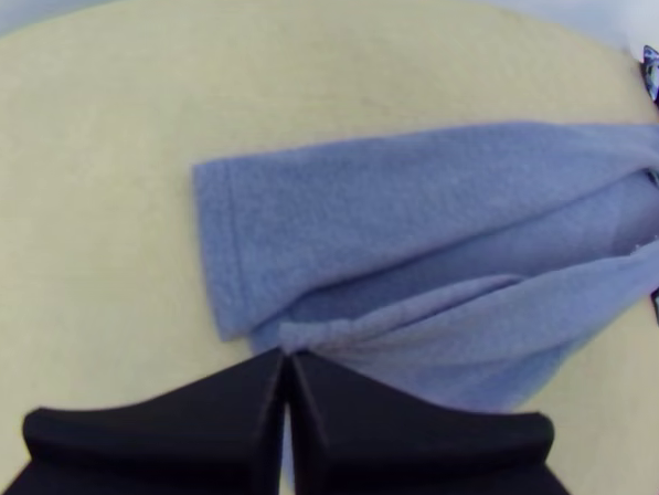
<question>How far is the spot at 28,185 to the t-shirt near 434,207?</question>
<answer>Roughly 0.289 metres in a straight line.</answer>
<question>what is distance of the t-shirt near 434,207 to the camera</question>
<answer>The camera is 0.258 metres from the t-shirt near 434,207.</answer>
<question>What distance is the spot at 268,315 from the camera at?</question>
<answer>About 0.217 metres from the camera.</answer>
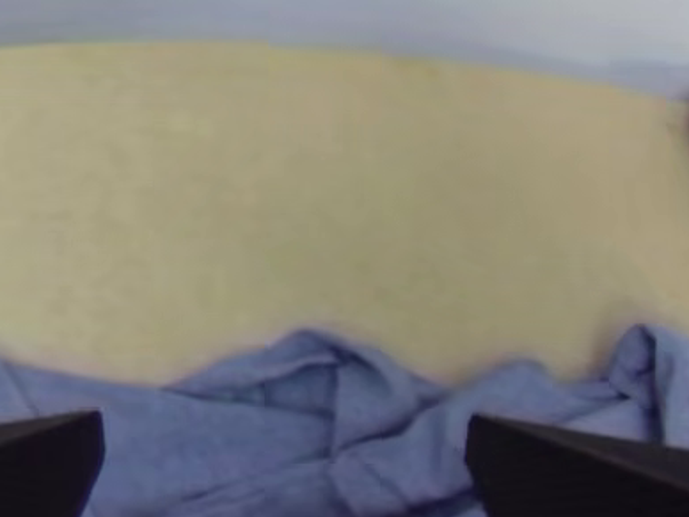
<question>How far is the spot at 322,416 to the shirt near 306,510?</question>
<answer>Roughly 0.054 metres in a straight line.</answer>
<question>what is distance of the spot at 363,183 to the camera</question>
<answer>The camera is 0.415 metres from the spot at 363,183.</answer>
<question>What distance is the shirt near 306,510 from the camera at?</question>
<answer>About 0.286 metres from the camera.</answer>
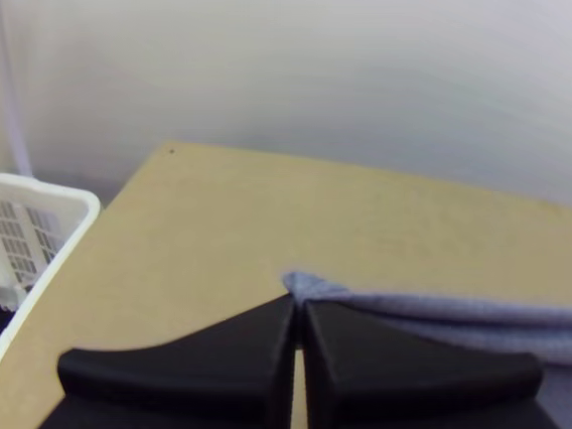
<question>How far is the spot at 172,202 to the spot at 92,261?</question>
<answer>Roughly 0.116 metres in a straight line.</answer>
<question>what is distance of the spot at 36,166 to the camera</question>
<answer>The camera is 0.634 metres from the spot at 36,166.</answer>
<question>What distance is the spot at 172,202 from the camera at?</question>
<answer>About 0.383 metres from the camera.</answer>
